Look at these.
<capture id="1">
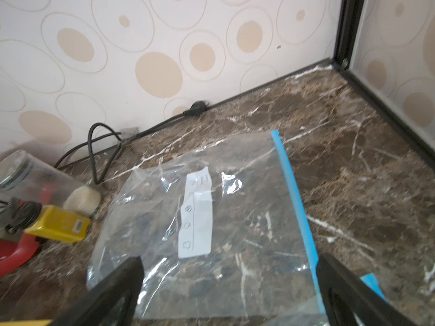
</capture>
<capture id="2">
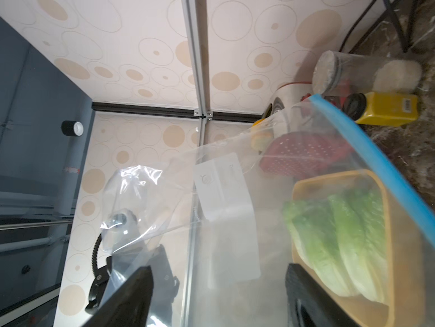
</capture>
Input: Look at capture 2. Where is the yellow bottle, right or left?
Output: Right.
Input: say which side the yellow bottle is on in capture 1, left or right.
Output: Left.
